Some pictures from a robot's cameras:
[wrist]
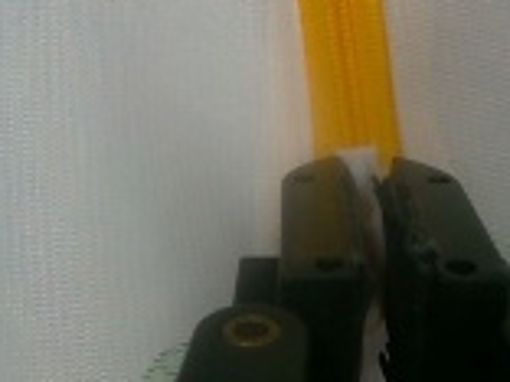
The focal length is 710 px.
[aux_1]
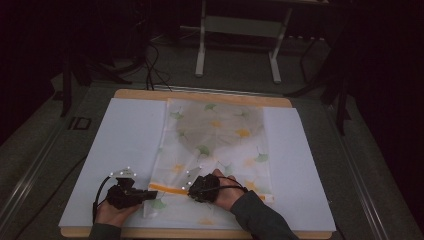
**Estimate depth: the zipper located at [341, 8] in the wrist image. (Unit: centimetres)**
~11.5 centimeters

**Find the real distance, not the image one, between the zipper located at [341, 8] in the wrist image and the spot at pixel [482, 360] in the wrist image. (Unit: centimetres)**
~6.3 centimeters

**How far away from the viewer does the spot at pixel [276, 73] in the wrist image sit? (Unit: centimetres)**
~12.0 centimeters

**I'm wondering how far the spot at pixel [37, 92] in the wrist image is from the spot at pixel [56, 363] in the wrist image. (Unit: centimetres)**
~4.9 centimeters

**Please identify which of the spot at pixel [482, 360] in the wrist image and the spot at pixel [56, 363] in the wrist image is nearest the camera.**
the spot at pixel [482, 360] in the wrist image

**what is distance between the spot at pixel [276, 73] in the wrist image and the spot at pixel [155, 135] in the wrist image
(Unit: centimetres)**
~2.3 centimeters

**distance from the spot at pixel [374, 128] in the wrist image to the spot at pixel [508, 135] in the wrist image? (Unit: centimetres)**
~2.7 centimeters

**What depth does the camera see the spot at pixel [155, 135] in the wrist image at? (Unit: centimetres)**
~11.8 centimeters

